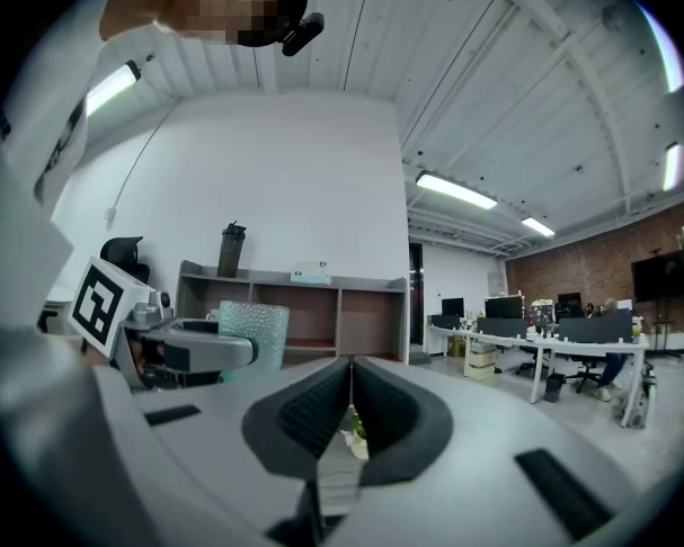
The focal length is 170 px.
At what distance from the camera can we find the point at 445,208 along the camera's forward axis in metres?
2.596

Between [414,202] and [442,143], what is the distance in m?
0.896

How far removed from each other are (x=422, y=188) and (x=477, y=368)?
9.355 feet

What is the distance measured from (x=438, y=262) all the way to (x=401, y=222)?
3.651m

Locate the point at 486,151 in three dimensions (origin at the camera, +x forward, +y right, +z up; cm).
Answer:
(129.8, 162.1, 139.5)

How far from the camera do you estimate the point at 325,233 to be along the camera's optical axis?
749 millimetres

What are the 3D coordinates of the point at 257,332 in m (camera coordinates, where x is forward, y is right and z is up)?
(0.146, -0.079, -0.055)

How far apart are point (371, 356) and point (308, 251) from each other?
1.706 feet

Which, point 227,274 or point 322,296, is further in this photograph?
point 322,296

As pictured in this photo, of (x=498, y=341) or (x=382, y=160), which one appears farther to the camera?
(x=498, y=341)

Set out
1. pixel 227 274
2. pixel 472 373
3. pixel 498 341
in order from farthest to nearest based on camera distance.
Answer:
1. pixel 472 373
2. pixel 498 341
3. pixel 227 274

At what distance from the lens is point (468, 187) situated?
146.9 centimetres

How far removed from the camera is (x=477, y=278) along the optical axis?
3.897 metres

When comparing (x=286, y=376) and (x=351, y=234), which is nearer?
(x=286, y=376)

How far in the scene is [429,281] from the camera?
371.4cm

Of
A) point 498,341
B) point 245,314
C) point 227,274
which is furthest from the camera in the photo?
point 498,341

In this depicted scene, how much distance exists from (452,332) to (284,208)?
131.33 inches

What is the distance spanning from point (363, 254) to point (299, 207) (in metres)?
0.371

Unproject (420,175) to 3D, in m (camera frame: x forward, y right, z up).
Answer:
(1.451, 0.777, 0.984)

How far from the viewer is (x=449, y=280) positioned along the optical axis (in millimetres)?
3777

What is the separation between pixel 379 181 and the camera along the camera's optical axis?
2.776 feet

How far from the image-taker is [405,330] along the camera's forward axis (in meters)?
0.596

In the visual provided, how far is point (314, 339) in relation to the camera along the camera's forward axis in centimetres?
65.3
